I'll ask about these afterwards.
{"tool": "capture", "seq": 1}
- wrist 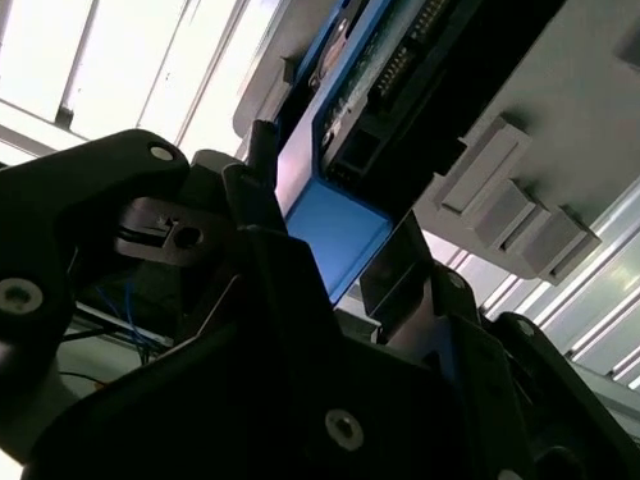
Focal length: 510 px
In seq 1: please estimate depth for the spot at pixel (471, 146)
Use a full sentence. The distance from the camera to the spot at pixel (471, 146) is 266 mm.
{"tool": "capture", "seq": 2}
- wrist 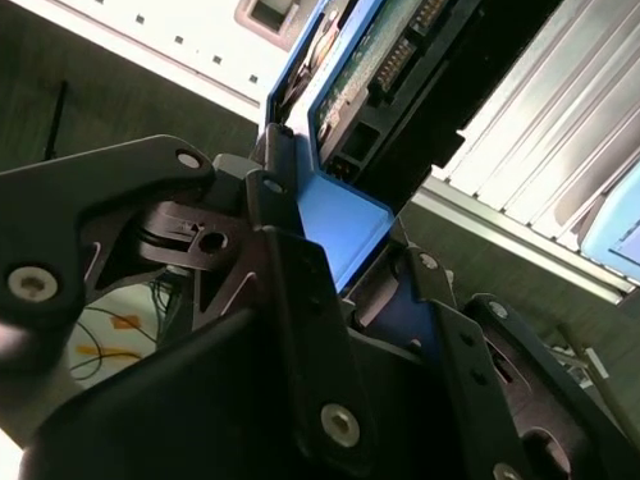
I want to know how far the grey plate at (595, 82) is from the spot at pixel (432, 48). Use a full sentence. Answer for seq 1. The distance from the grey plate at (595, 82) to the spot at pixel (432, 48) is 193 mm.
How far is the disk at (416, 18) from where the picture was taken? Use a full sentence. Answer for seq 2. The disk at (416, 18) lies at roughly 118 mm from the camera.
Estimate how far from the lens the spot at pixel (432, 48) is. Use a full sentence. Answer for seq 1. The spot at pixel (432, 48) lies at roughly 100 mm from the camera.
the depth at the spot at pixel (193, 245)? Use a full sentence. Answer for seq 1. Along the camera's viewing axis, the spot at pixel (193, 245) is 106 mm out.
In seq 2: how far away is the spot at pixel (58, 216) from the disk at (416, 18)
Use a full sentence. The Euclidean distance from the disk at (416, 18) to the spot at pixel (58, 216) measures 90 mm.
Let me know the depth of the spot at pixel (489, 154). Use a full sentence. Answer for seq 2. The z-distance from the camera to the spot at pixel (489, 154) is 552 mm.
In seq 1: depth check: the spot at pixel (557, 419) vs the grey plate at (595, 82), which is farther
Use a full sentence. Between the spot at pixel (557, 419) and the grey plate at (595, 82), the greater distance from the camera belongs to the grey plate at (595, 82).
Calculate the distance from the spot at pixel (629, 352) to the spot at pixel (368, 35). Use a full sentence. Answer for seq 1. The direct distance between the spot at pixel (629, 352) and the spot at pixel (368, 35) works out to 335 mm.
